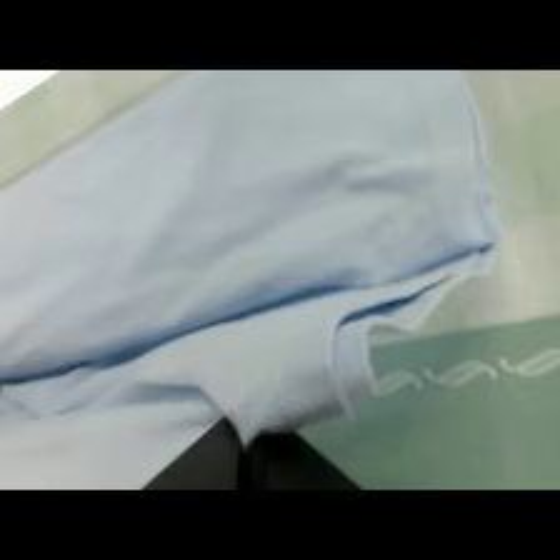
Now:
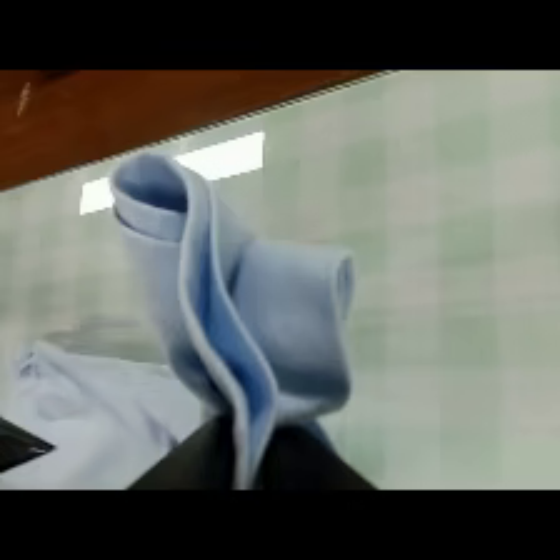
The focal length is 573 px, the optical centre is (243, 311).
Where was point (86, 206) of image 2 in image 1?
out of view
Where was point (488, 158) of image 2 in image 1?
out of view
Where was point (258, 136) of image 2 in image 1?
out of view
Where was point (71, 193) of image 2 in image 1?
out of view
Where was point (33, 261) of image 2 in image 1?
out of view
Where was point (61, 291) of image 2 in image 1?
out of view
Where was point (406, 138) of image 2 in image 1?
out of view
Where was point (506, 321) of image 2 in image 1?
[286, 98]
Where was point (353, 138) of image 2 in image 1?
out of view
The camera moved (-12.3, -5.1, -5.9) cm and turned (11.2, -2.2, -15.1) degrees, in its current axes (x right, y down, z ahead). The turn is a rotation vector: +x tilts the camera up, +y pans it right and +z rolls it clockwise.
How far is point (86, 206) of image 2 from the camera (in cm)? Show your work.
Same point in image 1: out of view, so can't triangulate
Depth by eye ≈ 66.7 cm
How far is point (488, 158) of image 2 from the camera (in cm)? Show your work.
Same point in image 1: out of view, so can't triangulate
Depth by eye ≈ 42.8 cm
